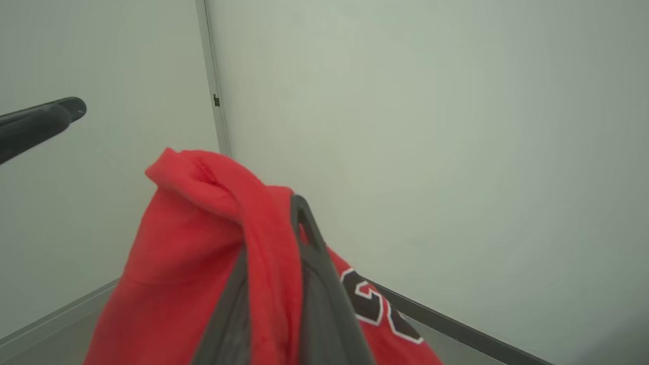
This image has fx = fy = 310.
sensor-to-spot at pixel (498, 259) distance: 59 cm
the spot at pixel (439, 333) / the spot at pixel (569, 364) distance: 24 cm
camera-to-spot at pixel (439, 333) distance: 71 cm
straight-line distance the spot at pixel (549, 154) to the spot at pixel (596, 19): 18 cm
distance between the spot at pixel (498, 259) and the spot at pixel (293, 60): 61 cm
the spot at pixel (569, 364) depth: 56 cm
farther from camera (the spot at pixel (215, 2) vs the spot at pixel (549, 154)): The spot at pixel (215, 2)
